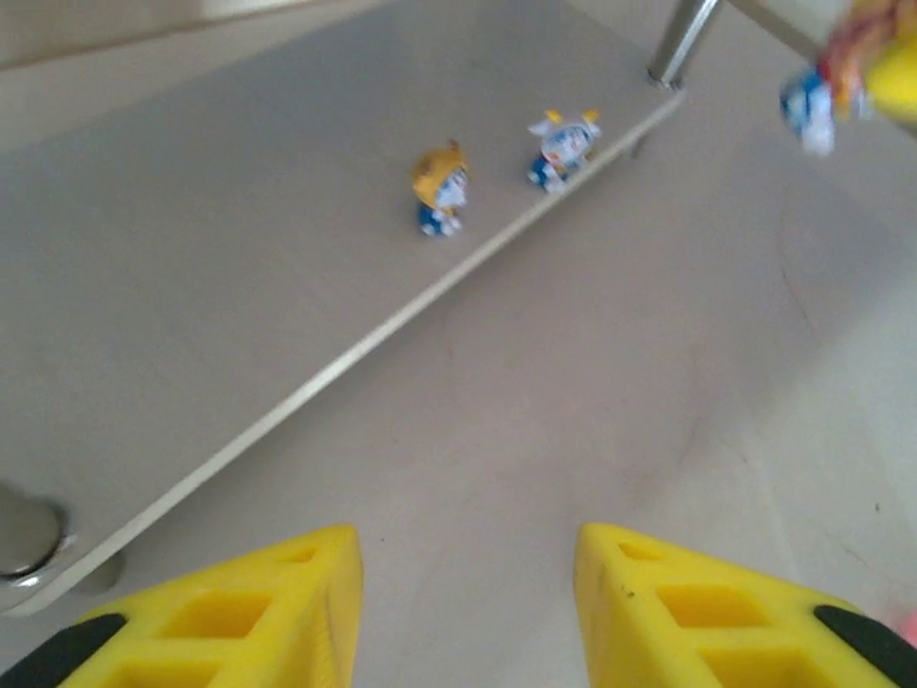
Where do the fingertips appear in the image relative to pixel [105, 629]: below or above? In the image, the fingertips are above pixel [105, 629].
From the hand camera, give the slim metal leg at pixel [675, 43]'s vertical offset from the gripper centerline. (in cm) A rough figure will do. In the wrist view, the vertical jog that puts the tool tip in line with the slim metal leg at pixel [675, 43] is 9cm up.
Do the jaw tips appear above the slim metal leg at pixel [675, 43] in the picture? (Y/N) N.
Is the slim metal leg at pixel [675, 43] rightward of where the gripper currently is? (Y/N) Y
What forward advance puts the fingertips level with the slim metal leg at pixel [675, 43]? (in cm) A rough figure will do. Projected onto the approach axis, the distance from the fingertips to the slim metal leg at pixel [675, 43] comes to 37cm.
